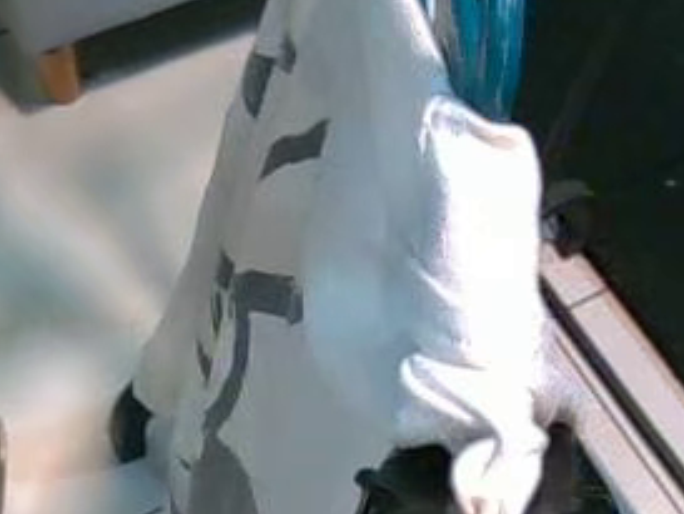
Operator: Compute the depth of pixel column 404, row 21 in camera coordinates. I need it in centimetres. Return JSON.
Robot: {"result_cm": 9.8}
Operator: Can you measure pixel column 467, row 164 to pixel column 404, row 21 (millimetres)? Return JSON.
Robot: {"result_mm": 21}
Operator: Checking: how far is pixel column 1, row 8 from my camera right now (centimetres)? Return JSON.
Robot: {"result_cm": 91.4}
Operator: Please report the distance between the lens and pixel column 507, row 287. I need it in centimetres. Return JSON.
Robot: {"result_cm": 9.1}
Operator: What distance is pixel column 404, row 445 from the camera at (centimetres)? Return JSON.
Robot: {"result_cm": 8.3}
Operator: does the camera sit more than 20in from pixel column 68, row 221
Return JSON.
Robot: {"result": true}
